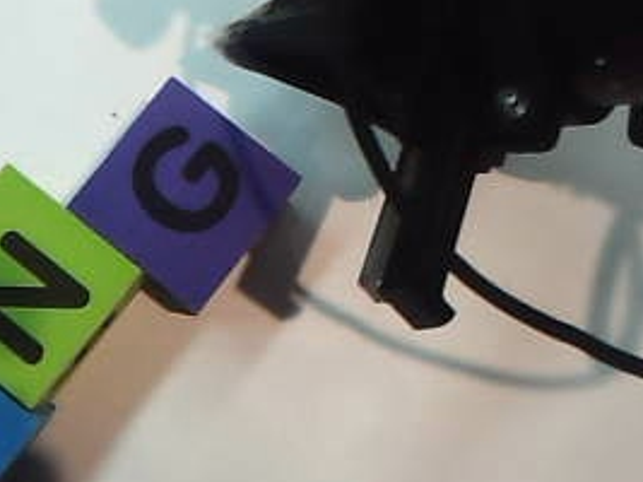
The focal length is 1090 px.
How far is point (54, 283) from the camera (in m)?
0.311
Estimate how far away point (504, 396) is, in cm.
36.4
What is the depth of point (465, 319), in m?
0.367
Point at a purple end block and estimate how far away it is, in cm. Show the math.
Pixel: (189, 191)
Edge pixels: (132, 259), (238, 127)
Size in the image = √((238 − 132)² + (259 − 127)²) = 169 px
True size ≈ 4.9 cm
Depth = focal length × true size ÷ size in the image = 1090 × 4.9 ÷ 169 = 31.6 cm
